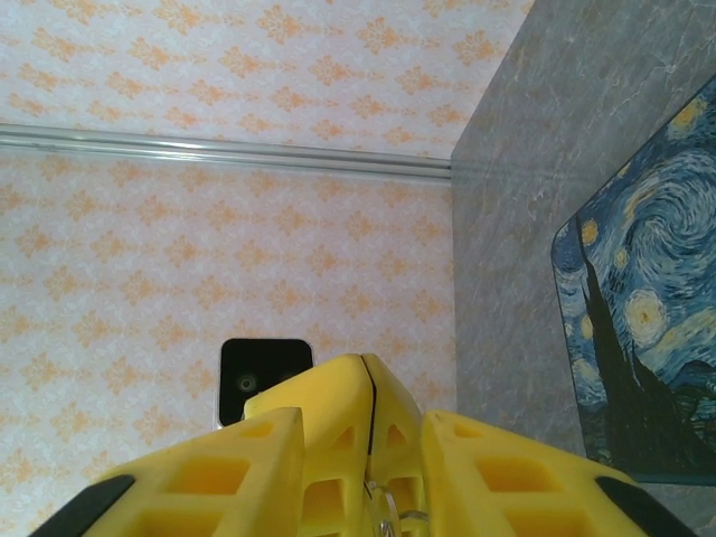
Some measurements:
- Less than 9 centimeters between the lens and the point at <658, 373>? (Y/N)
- N
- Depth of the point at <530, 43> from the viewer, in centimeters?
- 47 centimeters
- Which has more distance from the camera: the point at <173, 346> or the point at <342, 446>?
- the point at <173, 346>
